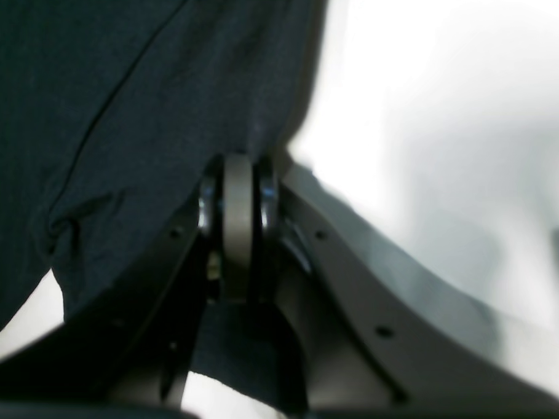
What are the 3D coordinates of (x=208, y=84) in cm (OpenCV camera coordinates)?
(-2.8, -4.9, 12.9)

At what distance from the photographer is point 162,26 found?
0.464 ft

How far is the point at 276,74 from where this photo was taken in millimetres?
112

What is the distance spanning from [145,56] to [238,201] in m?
0.099

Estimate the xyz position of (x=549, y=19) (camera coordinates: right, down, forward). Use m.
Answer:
(0.062, -0.044, 0.084)

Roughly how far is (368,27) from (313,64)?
0.019 metres

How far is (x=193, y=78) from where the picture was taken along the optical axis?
13.4 centimetres

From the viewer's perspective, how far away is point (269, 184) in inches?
3.86

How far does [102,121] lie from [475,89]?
16.2 centimetres

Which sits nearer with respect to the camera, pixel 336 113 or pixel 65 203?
pixel 336 113

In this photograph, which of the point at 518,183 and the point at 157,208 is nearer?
the point at 518,183

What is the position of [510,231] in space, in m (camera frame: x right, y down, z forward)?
(0.059, 0.006, 0.092)

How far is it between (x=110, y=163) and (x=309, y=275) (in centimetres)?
13.5

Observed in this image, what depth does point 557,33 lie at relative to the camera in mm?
83

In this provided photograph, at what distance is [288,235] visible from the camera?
8.8 centimetres

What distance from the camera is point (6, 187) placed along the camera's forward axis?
0.771 feet

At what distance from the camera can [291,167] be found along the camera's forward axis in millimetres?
115

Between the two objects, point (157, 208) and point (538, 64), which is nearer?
point (538, 64)

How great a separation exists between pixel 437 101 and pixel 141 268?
0.291 feet

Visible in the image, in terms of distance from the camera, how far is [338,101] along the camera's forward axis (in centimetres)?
11.1

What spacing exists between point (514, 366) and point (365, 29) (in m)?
0.103
